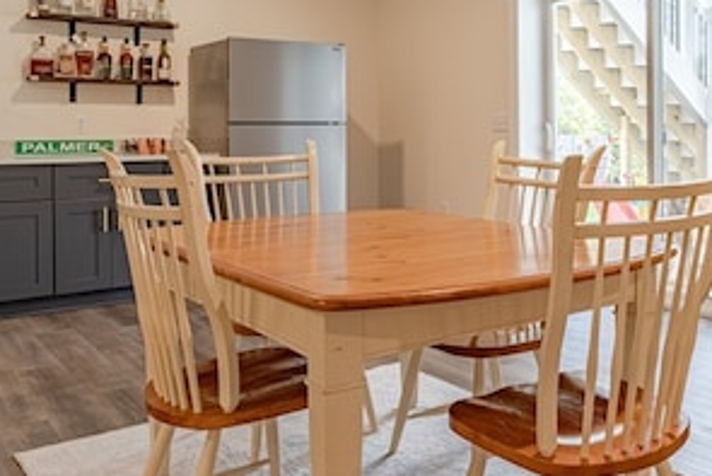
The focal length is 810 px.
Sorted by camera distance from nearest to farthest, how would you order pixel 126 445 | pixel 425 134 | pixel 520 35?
pixel 126 445
pixel 520 35
pixel 425 134

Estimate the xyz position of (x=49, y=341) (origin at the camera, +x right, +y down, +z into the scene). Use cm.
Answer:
(-139, 46, 421)

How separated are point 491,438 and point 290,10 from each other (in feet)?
16.2

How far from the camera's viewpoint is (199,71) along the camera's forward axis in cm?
553

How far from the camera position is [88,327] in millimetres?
4477

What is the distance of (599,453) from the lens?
147cm

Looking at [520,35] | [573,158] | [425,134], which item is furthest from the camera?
[425,134]

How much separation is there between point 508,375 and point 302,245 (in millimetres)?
1416

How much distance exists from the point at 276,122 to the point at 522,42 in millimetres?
1650

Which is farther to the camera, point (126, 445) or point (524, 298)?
point (126, 445)

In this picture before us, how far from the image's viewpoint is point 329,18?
20.3 feet

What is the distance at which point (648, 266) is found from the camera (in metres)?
1.40

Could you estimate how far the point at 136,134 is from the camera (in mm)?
5580

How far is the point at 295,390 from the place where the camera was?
1929 mm

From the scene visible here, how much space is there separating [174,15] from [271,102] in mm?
985

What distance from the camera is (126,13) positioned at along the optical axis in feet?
17.8

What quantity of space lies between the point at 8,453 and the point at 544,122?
3482 millimetres

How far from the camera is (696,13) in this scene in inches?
159

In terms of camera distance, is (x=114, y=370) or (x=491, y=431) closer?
(x=491, y=431)

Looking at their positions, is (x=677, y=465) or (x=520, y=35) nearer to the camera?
(x=677, y=465)

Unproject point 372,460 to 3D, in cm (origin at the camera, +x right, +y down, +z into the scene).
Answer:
(7, 66, 257)

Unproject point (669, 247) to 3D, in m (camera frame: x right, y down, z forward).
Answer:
(0.58, 0.02, 1.45)

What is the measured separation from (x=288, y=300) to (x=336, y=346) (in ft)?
0.48
